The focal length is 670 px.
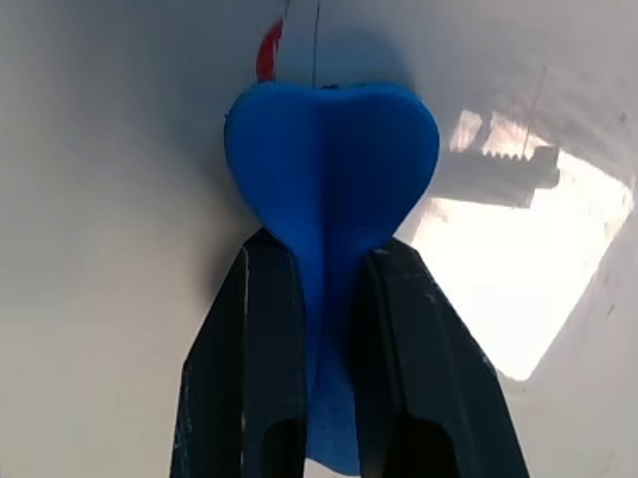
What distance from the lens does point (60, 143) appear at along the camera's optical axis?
13.0 cm

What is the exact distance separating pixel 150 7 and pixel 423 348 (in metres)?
0.08

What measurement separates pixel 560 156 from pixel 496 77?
2.2 cm

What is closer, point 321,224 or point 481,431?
point 481,431

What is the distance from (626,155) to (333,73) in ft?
0.20

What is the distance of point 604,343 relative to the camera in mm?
158

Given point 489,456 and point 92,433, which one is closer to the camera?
point 489,456

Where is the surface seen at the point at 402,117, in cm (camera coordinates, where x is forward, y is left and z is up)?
(11.1, -1.4, 2.0)

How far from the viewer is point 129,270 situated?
0.483 feet

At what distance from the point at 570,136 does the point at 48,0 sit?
0.336 ft

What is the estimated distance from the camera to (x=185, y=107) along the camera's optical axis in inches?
5.04

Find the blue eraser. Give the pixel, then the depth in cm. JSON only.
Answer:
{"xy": [330, 160], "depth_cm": 11.3}

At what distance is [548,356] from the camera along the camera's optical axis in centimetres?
16.0

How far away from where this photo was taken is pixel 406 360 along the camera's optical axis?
9.1 cm

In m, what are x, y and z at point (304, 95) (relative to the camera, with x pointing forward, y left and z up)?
(0.110, 0.003, 0.024)

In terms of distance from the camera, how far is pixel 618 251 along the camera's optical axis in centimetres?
14.6

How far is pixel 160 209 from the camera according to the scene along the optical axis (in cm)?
14.0

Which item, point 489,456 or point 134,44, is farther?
point 134,44
